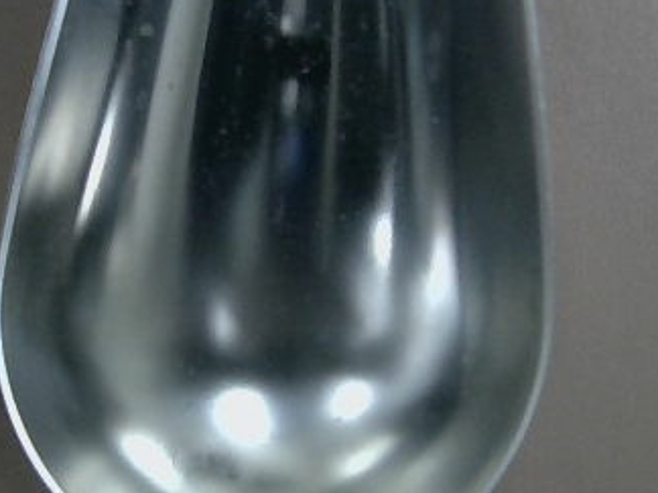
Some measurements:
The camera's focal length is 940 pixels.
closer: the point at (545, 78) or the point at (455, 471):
The point at (455, 471).
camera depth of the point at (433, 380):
18cm.
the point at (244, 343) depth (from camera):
18cm.
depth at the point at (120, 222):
18cm.
